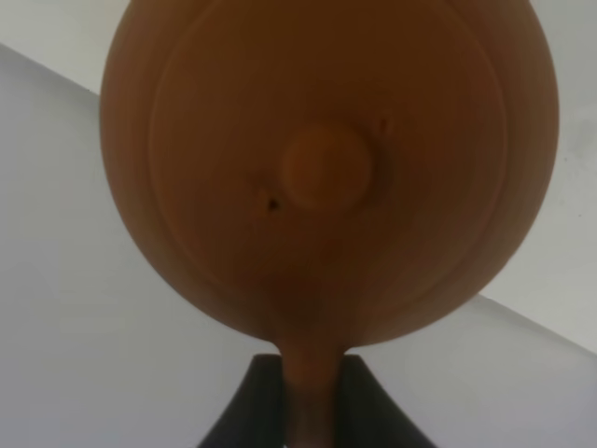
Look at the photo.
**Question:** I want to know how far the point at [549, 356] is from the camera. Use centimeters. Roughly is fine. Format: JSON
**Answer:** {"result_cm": 32}

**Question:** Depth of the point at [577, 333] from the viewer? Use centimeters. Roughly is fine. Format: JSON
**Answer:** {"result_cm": 31}

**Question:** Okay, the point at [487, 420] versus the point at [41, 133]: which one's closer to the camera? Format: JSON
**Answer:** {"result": "point at [41, 133]"}

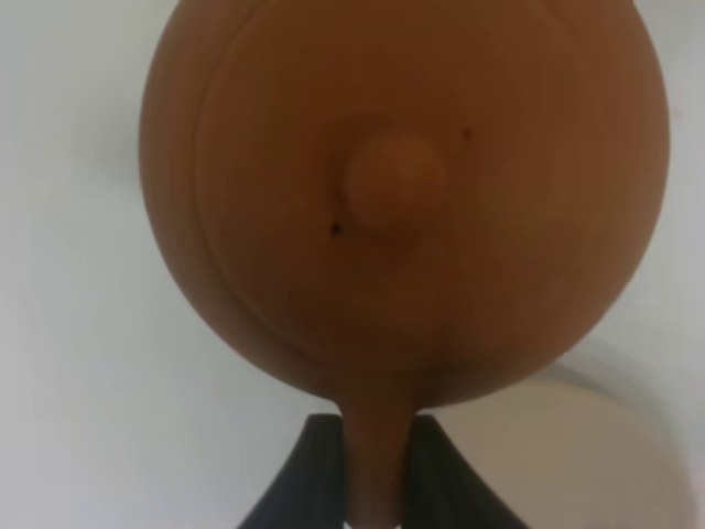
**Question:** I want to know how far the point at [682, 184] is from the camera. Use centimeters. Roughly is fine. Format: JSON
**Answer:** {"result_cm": 19}

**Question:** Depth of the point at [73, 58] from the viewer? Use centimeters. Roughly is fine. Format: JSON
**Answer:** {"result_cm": 20}

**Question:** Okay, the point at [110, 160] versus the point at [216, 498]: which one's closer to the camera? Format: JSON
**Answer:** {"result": "point at [110, 160]"}

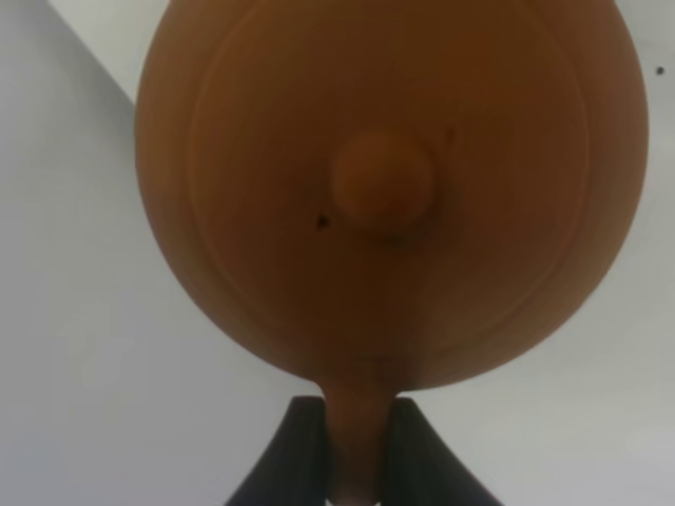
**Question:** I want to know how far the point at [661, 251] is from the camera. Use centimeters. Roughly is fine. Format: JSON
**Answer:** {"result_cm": 20}

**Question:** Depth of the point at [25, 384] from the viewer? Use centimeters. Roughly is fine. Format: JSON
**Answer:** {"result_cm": 24}

